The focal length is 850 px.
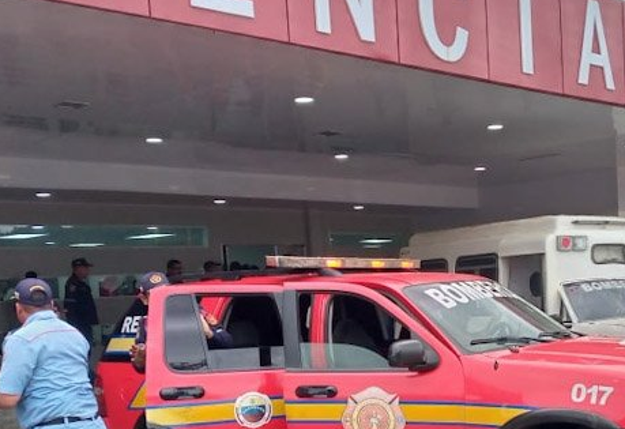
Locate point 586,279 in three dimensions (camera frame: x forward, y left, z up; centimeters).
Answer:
(983, -321, -76)

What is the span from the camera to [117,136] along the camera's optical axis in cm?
1230

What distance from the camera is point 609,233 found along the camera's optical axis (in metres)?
10.4

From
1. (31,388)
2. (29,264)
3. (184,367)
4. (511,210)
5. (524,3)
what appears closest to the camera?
(31,388)

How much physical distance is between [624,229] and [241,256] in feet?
27.0

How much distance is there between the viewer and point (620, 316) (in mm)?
9298

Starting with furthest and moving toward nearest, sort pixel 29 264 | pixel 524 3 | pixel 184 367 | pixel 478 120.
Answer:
pixel 29 264
pixel 478 120
pixel 524 3
pixel 184 367

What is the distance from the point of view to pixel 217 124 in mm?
11469

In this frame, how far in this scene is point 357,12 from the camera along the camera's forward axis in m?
7.32

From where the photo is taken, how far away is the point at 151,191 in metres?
13.2

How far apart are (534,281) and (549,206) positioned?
7449 millimetres

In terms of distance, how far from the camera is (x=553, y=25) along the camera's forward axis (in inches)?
351

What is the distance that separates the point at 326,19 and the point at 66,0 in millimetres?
2145

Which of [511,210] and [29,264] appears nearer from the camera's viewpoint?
[29,264]

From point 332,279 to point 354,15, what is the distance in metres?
2.60

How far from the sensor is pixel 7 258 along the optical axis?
14196 millimetres

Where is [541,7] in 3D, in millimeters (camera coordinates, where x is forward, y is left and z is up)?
(8828, -2368, 2140)

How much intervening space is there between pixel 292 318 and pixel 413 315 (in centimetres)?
86

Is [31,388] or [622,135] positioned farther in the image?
[622,135]

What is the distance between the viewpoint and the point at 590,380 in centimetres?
466

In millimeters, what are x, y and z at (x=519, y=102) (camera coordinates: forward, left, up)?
(10142, -2471, 1333)

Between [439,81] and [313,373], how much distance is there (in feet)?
14.4
